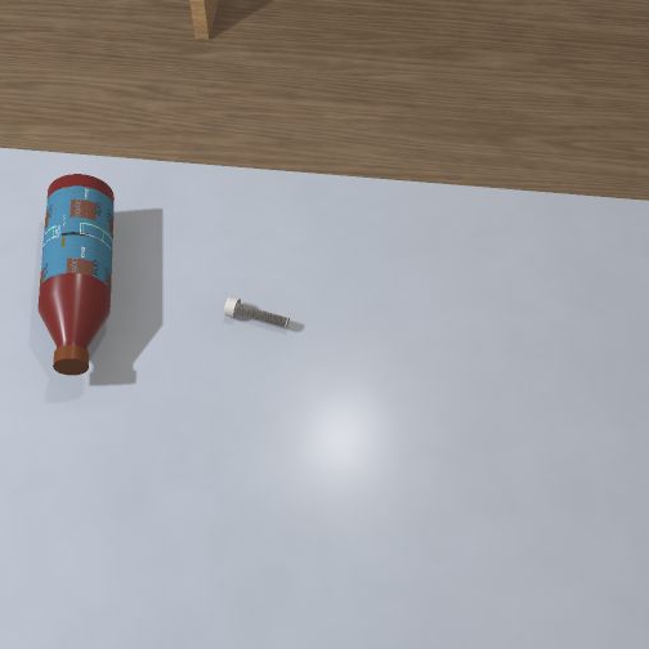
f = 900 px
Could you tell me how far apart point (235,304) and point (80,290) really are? 13.8 centimeters
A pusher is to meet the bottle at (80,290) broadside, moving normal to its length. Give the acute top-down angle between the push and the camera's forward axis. 85°
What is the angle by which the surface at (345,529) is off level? 0°
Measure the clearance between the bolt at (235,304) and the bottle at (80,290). 10.3 centimeters
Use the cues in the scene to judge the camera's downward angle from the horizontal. 58°
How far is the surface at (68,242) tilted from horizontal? 1°
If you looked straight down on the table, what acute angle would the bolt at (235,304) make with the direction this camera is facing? 72°
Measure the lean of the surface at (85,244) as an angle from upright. 63°
